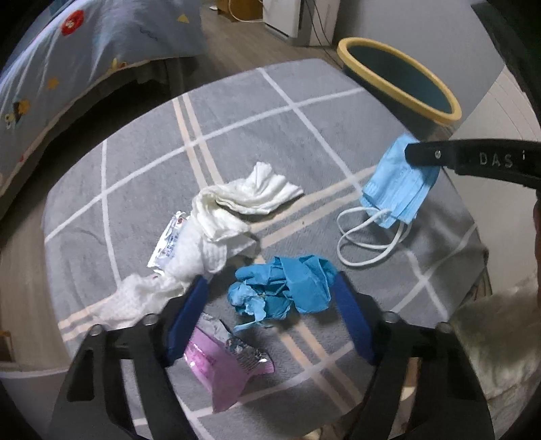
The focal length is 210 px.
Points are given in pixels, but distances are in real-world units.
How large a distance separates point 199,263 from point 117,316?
0.080 m

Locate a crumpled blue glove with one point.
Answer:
[284, 291]

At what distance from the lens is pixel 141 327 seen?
0.210 feet

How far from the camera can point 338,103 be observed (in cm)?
22.8

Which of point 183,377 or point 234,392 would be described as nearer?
point 234,392

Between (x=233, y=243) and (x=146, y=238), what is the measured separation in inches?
3.52

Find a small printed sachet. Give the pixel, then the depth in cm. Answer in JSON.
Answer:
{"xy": [169, 240], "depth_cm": 15.8}

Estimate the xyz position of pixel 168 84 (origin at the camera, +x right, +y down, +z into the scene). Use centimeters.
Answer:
(-30.5, -41.4, 46.2)

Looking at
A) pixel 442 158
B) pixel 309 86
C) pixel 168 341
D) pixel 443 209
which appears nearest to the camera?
pixel 168 341

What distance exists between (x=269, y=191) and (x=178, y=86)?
551 millimetres

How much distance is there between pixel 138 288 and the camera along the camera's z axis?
4.66 inches

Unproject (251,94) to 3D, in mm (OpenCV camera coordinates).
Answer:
(-26, -166, 231)

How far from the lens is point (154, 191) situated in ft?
0.604

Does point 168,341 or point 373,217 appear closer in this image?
point 168,341

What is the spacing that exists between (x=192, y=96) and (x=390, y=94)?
271 millimetres

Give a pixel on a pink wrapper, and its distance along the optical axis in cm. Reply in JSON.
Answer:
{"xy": [223, 369], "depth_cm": 10.6}

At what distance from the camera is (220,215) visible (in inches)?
6.39

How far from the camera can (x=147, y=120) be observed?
217 mm

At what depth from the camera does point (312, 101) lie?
22.9cm

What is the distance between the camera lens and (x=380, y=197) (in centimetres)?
14.8
